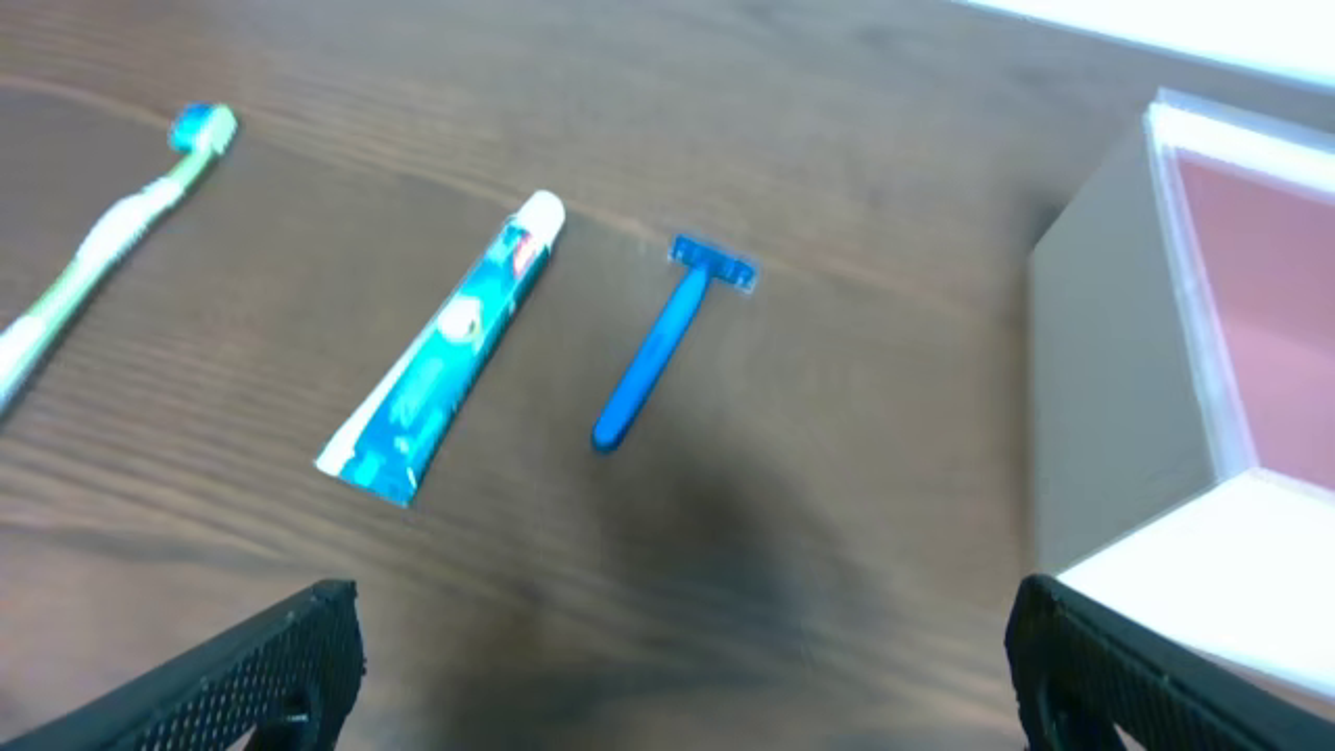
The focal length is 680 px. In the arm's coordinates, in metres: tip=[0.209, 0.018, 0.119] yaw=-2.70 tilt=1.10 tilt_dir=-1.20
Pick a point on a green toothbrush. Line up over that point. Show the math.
Green toothbrush: pixel (205, 124)
Where the gripper would land: (598, 747)
Error right in the picture ≈ -0.201 m
Error up in the picture ≈ 0.244 m
Picture right, in the arm's axes = (cos(yaw), sin(yaw)) = (cos(-2.70), sin(-2.70)) = (-0.904, -0.427)
Picture up, in the arm's axes = (-sin(yaw), cos(yaw)) = (0.427, -0.904)
Move = error right × picture right + error up × picture up = -0.201 × (-0.904, -0.427) + 0.244 × (0.427, -0.904) = (0.286, -0.135) m
Target = tip + move = (0.209, 0.018) + (0.286, -0.135) = (0.495, -0.117) m
Distance to move = √(0.286² + (-0.135)²) = 0.316 m
Lined up before the move (within 0.02 m)? 0.316 ≥ 0.02, so no
